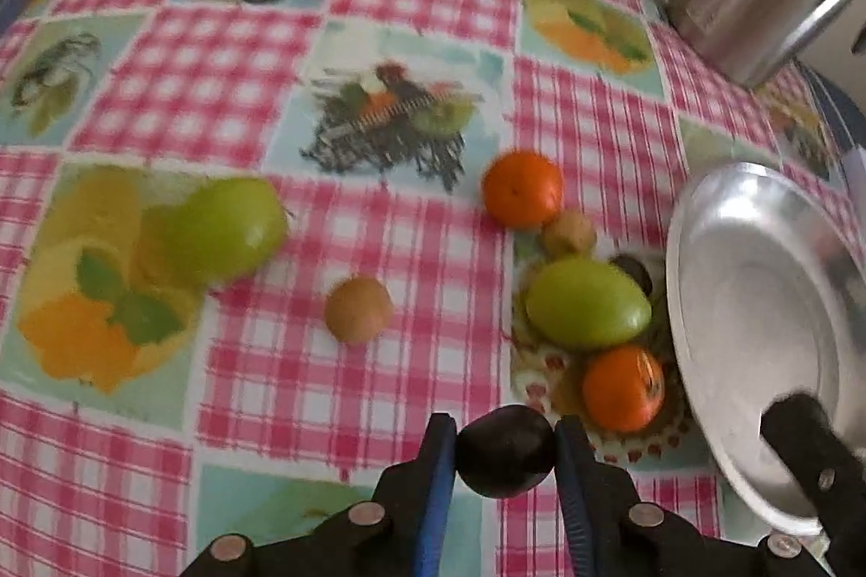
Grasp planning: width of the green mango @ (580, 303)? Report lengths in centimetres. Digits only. 5.2
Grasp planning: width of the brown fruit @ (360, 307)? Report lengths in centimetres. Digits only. 2.6
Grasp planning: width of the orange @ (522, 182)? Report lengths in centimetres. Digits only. 3.6
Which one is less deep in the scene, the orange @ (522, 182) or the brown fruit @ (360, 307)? brown fruit
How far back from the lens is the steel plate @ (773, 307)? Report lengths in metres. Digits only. 0.266
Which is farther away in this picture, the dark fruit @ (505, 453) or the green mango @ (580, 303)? green mango
